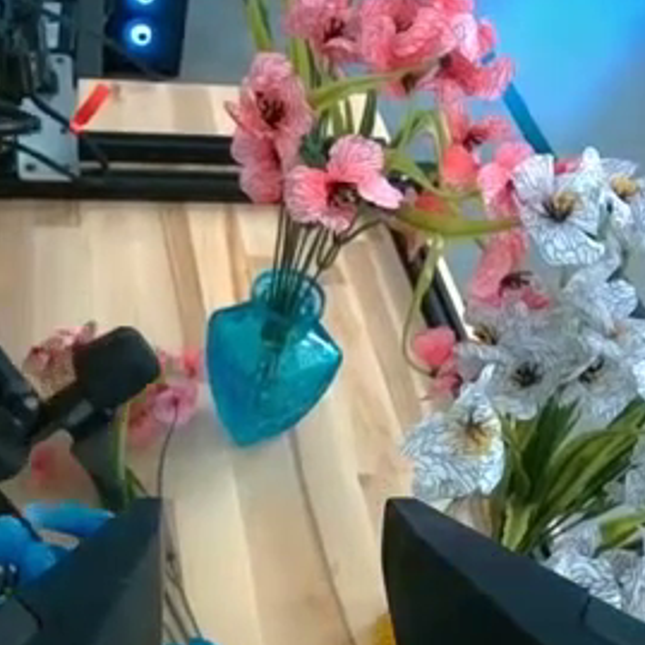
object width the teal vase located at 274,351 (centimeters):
8.2
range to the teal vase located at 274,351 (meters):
0.482
